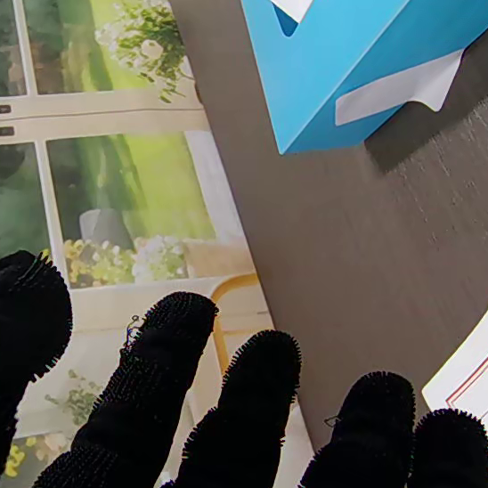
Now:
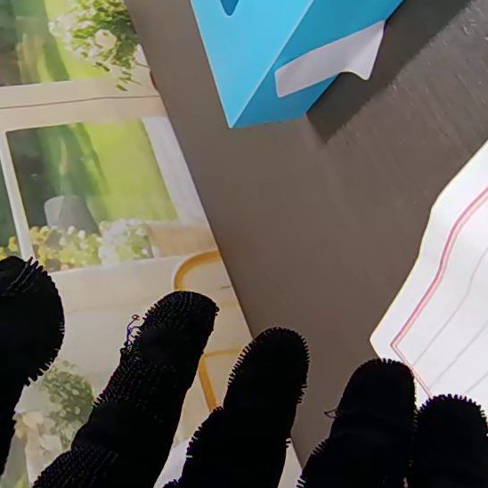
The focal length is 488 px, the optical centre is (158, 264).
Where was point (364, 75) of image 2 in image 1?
[435, 105]
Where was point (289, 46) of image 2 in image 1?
[354, 74]
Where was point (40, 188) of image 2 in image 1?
[77, 200]
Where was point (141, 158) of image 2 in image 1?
[181, 173]
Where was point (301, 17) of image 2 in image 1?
[371, 43]
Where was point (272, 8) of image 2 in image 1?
[338, 32]
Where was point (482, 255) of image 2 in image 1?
out of view
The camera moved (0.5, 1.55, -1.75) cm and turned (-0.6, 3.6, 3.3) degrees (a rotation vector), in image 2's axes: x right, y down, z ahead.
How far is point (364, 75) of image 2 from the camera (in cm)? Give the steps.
In image 1: (435, 105)
Lens distortion: small
Without the rotation = (435, 105) rotated by (0.6, -3.6, -3.3) degrees = (387, 90)
Shift in x = 387 − 364 = 23 px
Pixels from centre = 387 − 158 = 229 px
Depth = (focal length × move right − pixels from centre × move ahead) / shift = (488 × 0.5 − 229 × (-1.75)) / 23 = (244 − (-400.75)) / 23 = 644.75 / 23 = 28.0 cm
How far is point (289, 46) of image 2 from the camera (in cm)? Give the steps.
In image 1: (354, 74)
Lens distortion: small
Without the rotation = (354, 74) rotated by (0.6, -3.6, -3.3) degrees = (309, 62)
Shift in x = 309 − 289 = 20 px
Pixels from centre = 309 − 158 = 151 px
Depth = (focal length × move right − pixels from centre × move ahead) / shift = (488 × 0.5 − 151 × (-1.75)) / 20 = (244 − (-264.25)) / 20 = 508.25 / 20 = 25.4 cm
